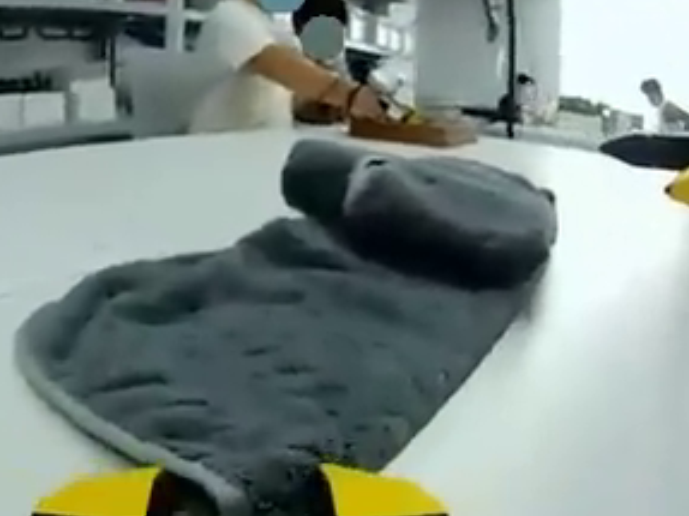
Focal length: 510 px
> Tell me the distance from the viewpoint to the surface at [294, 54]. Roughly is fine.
133 cm
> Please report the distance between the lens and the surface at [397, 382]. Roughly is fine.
17 cm
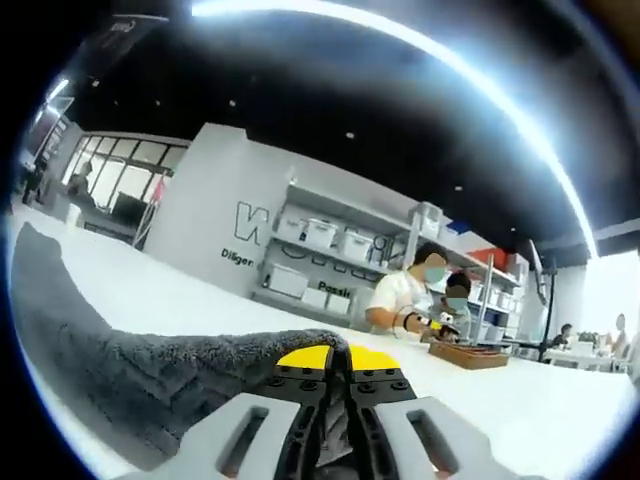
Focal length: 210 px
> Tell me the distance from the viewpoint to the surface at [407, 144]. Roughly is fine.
213 cm
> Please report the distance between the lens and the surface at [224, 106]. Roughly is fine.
206 cm
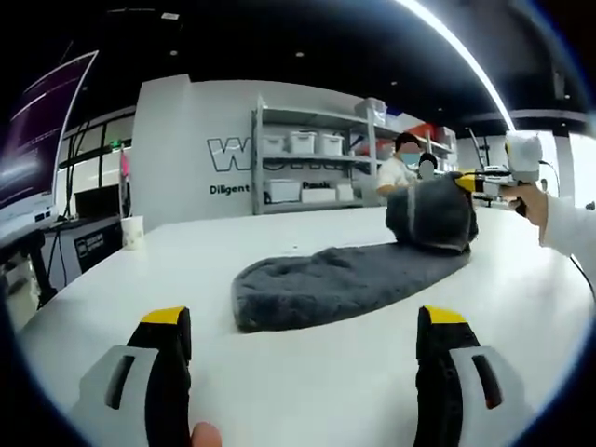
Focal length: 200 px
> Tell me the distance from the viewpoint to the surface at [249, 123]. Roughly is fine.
243 cm
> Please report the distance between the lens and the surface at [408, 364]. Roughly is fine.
10 cm
